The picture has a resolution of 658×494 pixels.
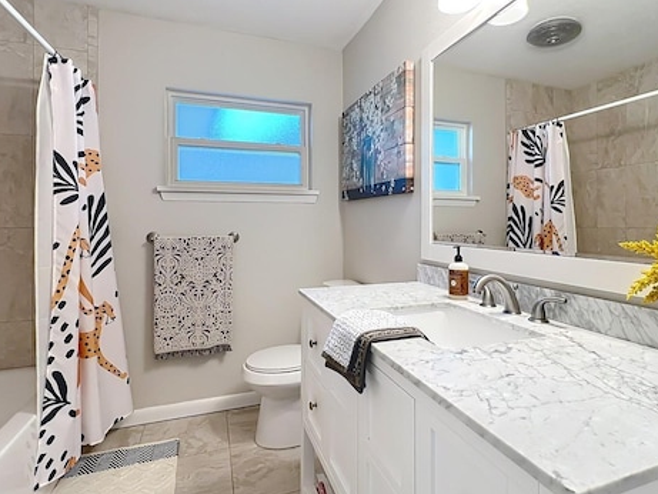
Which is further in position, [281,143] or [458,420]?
[281,143]

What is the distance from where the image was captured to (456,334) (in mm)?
1183

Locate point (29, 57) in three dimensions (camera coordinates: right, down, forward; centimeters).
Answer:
(-154, -99, 204)

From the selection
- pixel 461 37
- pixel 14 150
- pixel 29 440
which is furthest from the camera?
pixel 14 150

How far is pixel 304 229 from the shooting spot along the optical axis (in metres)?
2.53

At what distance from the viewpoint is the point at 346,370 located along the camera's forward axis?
86 centimetres

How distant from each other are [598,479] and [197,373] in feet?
7.60

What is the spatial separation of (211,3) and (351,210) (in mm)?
1381

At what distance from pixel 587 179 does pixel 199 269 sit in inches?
77.8

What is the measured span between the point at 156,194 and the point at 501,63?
1931 mm

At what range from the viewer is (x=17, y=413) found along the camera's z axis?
1710mm

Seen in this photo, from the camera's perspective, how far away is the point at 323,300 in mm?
1277

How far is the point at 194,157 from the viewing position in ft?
7.85

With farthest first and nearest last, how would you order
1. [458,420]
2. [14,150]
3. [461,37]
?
[14,150]
[461,37]
[458,420]

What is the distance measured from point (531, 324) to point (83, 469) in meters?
2.05

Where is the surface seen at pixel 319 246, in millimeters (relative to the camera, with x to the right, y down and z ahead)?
(-55, -13, 2561)

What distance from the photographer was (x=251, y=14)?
2111 mm

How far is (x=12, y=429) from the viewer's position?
1.55 meters

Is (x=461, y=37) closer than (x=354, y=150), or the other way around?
(x=461, y=37)

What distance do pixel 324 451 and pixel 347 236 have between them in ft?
4.91

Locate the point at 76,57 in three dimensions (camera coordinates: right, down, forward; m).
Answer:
(-1.35, -1.03, 2.10)

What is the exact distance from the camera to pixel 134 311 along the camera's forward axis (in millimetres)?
2281

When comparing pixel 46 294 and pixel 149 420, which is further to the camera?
pixel 149 420
